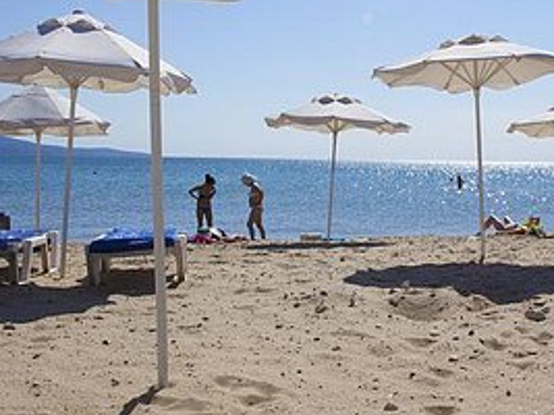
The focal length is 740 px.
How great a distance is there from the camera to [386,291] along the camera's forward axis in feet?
21.8

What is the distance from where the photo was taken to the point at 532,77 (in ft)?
30.7

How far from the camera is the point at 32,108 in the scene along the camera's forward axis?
10.7 m

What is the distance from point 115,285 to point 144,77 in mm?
2131

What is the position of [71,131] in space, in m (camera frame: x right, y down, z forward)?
(-2.25, -0.85, 8.42)

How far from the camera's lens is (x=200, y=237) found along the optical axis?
1317cm

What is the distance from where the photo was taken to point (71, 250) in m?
11.4

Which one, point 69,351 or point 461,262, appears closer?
point 69,351

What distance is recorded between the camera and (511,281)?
277 inches

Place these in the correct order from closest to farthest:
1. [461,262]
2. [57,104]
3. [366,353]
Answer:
1. [366,353]
2. [461,262]
3. [57,104]

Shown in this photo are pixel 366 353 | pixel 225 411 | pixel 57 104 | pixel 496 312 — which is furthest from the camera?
pixel 57 104

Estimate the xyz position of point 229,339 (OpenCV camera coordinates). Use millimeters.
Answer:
(-306, 872, 5109)

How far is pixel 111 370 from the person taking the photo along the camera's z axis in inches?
175

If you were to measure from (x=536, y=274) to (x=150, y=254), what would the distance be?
12.9 feet

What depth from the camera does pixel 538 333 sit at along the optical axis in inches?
199

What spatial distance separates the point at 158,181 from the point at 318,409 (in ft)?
4.65

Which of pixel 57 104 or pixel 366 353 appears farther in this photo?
pixel 57 104

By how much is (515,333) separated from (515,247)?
510 centimetres

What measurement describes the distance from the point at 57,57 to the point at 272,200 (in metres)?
43.1

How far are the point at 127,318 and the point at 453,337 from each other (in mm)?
2495

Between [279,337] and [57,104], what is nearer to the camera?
[279,337]

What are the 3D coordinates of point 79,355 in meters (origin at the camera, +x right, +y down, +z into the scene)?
(-1.19, 0.89, 4.77)

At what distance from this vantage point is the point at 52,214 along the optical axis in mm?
36684
